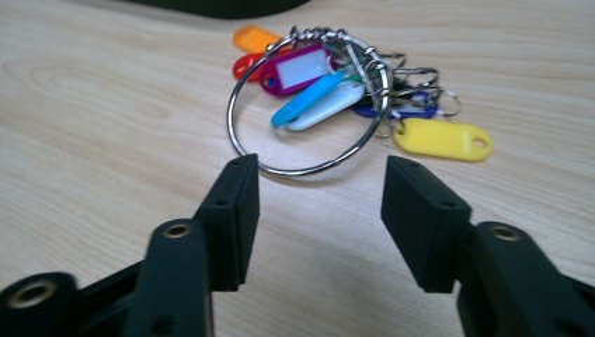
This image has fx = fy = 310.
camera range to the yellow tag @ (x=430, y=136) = 15 cm
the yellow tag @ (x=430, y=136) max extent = 5 cm
